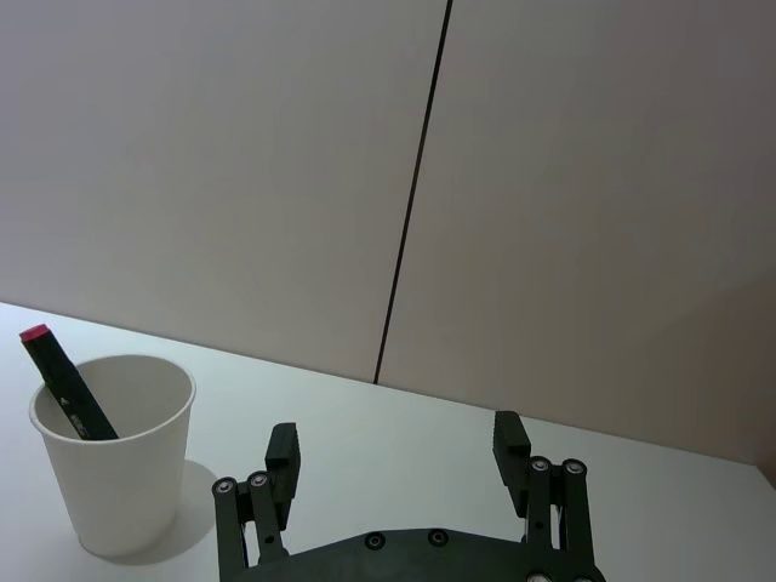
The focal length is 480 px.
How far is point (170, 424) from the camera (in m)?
0.28
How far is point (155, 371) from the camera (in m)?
0.33
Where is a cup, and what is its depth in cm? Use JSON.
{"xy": [115, 463], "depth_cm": 26.8}
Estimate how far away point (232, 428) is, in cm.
43.6
